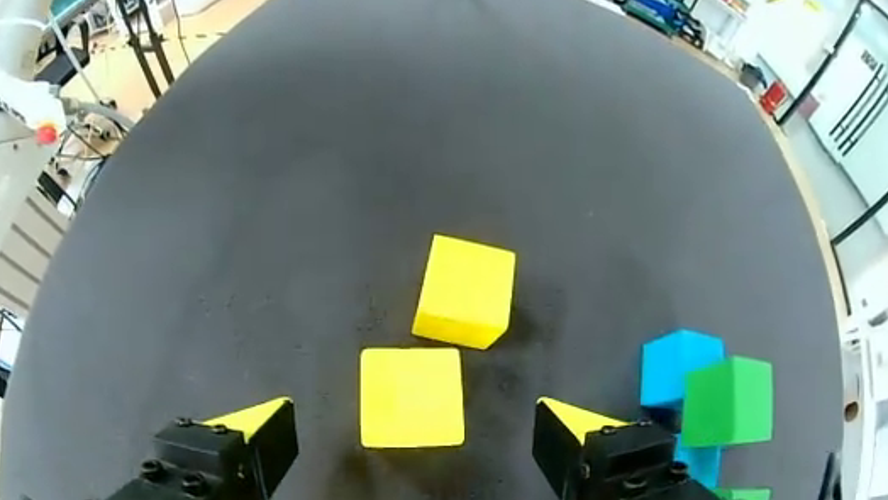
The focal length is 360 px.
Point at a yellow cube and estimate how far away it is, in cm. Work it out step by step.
Location: (414, 397)
Edge pixels: (360, 398), (463, 398)
Size in pixels = 463 - 360 = 103 px
Actual size ≈ 3.0 cm
Depth = focal length * actual size / size in pixels = 360 * 3.0 / 103 = 10.5 cm
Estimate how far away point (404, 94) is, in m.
0.20
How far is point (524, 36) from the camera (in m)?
0.26
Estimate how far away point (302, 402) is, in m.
0.12
